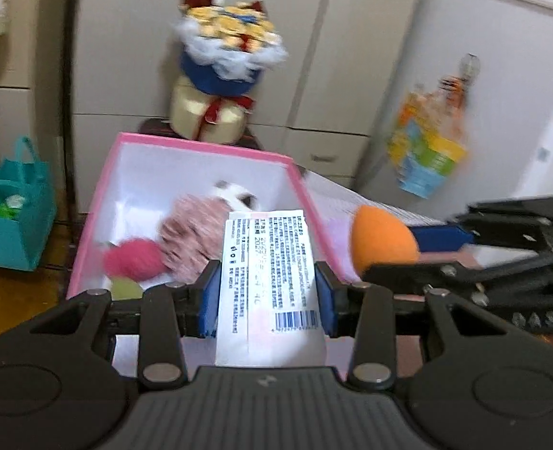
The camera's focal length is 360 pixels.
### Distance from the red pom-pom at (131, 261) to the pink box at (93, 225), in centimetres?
I'd say 7.1 centimetres.

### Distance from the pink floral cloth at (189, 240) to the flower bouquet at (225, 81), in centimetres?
I'd say 51.0 centimetres.

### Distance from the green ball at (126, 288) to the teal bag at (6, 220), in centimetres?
I'd say 63.5 centimetres.

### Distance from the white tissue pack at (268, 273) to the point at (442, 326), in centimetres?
I'd say 7.7 centimetres.

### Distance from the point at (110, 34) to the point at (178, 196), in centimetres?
I'd say 65.8 centimetres.

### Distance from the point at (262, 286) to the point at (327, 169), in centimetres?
I'd say 123.1 centimetres.

